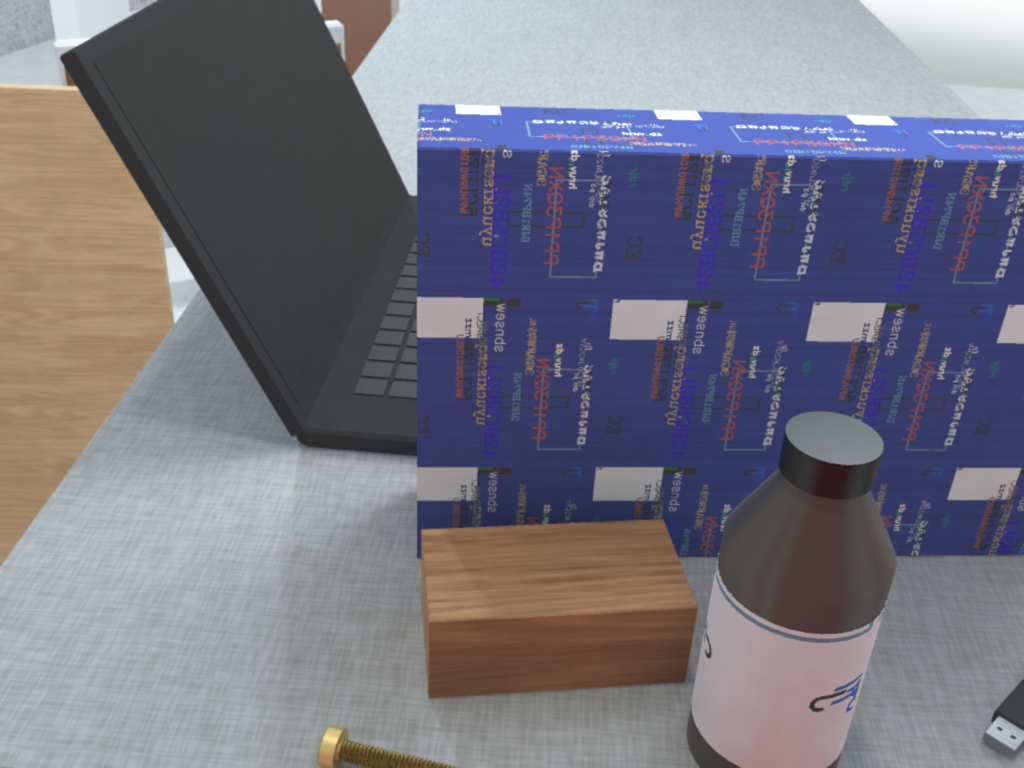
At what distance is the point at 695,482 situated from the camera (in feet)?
1.566

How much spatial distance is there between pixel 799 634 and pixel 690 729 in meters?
0.082

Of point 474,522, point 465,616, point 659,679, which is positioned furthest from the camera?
point 474,522

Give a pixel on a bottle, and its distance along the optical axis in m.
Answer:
[794,604], 0.338 m

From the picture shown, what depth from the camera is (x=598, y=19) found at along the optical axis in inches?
57.60

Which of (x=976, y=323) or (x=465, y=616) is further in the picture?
(x=976, y=323)

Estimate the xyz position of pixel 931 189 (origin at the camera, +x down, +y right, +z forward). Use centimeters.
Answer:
(-7.4, 16.0, 41.2)

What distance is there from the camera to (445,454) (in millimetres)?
461

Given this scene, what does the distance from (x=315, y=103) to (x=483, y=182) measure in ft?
1.160

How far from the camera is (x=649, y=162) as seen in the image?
1.310 ft

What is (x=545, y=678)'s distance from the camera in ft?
1.383

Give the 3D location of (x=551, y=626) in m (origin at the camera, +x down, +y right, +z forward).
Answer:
(0.092, 0.015, 0.408)

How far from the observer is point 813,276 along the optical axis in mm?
428

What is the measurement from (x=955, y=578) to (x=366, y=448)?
29.2cm

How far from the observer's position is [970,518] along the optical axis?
498mm

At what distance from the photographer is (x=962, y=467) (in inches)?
18.99

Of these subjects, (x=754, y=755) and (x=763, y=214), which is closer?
(x=754, y=755)

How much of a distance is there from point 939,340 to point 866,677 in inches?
5.58
